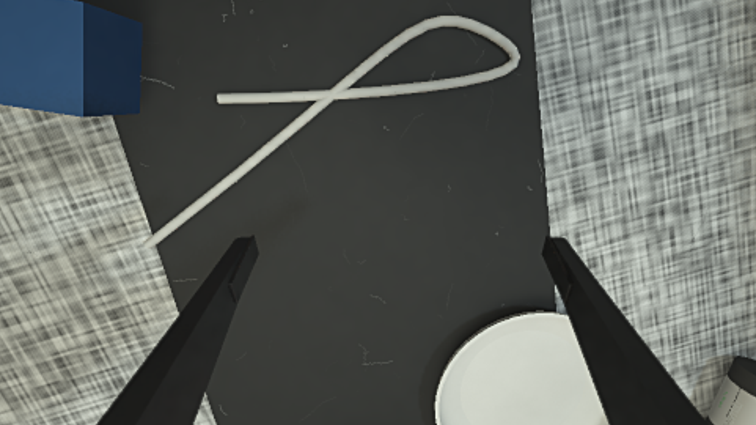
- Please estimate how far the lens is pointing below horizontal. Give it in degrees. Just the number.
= 74
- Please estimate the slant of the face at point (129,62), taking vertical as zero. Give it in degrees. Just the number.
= 0
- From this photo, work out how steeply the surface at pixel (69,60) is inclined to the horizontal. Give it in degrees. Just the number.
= 0
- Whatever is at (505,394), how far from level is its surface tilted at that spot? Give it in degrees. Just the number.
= 0
